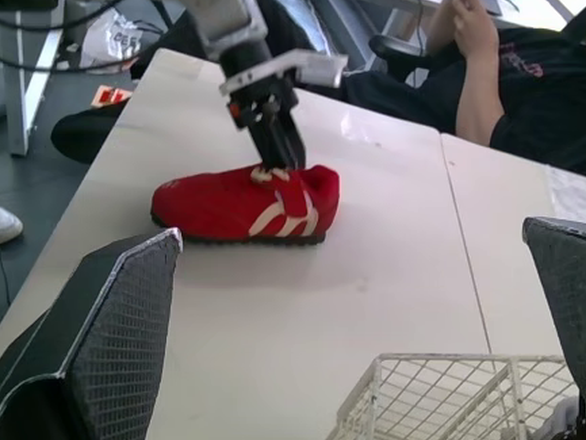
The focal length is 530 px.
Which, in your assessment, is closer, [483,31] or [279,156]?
[279,156]

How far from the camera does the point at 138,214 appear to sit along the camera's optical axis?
18.49 inches

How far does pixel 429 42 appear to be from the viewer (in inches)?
48.23

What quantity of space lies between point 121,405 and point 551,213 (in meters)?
0.688

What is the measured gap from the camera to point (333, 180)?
47.3cm

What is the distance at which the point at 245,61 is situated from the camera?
454 mm

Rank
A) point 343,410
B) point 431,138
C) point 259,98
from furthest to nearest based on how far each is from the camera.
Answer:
point 431,138 > point 259,98 > point 343,410

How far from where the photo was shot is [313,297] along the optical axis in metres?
0.459

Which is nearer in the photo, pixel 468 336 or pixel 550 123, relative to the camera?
pixel 468 336

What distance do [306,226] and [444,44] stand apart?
35.59 inches

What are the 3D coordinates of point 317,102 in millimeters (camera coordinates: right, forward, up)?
(32, 682, 152)

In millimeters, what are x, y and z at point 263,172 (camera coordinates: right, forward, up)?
(-25, 460, 41)

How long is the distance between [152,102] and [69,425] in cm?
56.0

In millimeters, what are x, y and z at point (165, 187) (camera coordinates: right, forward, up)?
(-106, 449, 27)

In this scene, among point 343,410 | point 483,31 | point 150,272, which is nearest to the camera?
point 150,272

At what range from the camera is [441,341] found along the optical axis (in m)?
0.463

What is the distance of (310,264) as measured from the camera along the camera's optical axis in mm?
484

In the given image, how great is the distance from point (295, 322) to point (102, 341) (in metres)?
0.372

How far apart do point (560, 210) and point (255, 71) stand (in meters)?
0.460

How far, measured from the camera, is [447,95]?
103.2cm

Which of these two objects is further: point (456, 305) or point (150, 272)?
point (456, 305)

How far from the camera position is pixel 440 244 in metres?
0.556

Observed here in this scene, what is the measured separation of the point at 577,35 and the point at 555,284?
3.862ft
